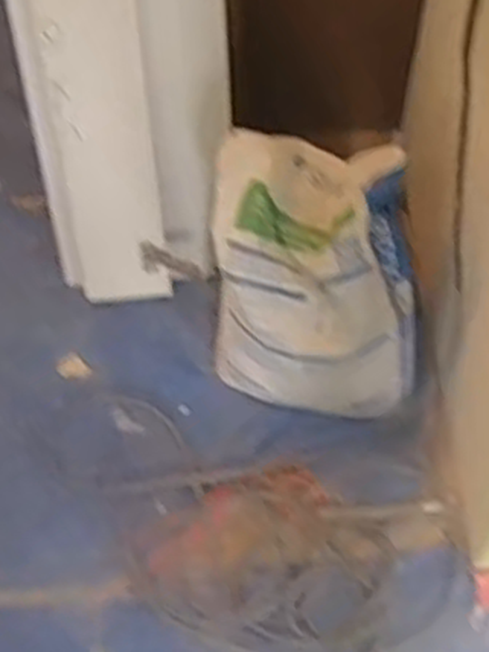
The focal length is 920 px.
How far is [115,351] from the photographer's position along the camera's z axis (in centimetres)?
159.3

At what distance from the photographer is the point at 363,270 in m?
1.267

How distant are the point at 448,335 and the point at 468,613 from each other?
0.469 meters

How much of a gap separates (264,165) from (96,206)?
365mm

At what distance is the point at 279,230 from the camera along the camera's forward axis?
1.343m

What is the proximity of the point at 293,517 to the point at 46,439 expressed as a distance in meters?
0.424

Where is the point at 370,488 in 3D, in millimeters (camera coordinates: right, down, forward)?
(208, 267, 1494)

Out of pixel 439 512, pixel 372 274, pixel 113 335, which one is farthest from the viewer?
pixel 113 335

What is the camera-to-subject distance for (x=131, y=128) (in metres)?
1.498

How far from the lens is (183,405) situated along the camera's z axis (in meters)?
1.560

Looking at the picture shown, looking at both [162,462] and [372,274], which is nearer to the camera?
[372,274]

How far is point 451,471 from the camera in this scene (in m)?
1.450

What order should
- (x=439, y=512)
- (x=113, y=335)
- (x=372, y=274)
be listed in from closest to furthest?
1. (x=372, y=274)
2. (x=439, y=512)
3. (x=113, y=335)

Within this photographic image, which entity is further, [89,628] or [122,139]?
[122,139]

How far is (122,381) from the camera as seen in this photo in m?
1.569

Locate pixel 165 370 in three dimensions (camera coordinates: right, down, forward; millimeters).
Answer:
(-135, 78, 1589)

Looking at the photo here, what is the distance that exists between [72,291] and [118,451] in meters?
0.318

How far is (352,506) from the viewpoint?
4.698 ft

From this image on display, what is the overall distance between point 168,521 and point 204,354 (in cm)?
32.7

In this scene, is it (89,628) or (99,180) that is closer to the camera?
(89,628)

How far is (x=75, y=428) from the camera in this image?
60.12 inches

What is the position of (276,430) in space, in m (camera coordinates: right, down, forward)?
(0.055, 0.178, 1.561)

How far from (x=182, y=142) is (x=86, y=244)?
0.819 feet
